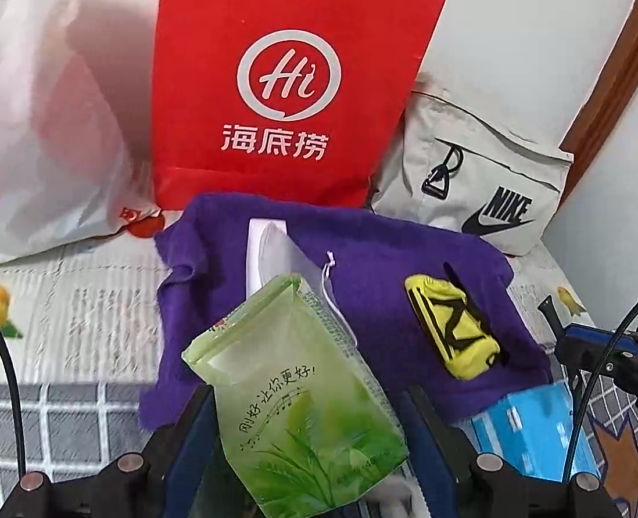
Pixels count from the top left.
Q: How far is the point at <293, 431> from me, looking through this camera?
(a) 0.190 metres
(b) 0.369 metres
(c) 0.716 metres
(d) 0.098 metres
A: d
Q: Quick one: depth of the green tissue pack @ <301, 409>?
(a) 0.157 metres
(b) 0.064 metres
(c) 0.100 metres
A: c
Q: Between the blue tissue pack @ <524, 427> and the red paper bag @ <292, 72>, what's closest to the camera?
(a) the red paper bag
(b) the blue tissue pack
A: b
Q: What's the depth to the purple towel @ <373, 276>?
(a) 0.351 metres
(b) 0.193 metres
(c) 0.059 metres
(d) 0.106 metres
A: a
Q: Taking depth into account, what's the distance between the red paper bag @ <292, 72> and the blue tissue pack @ <524, 427>?
(a) 0.545 metres
(b) 0.333 metres
A: b
Q: How far from the green tissue pack @ <301, 409> is the point at <293, 431>?
A: 0.007 metres
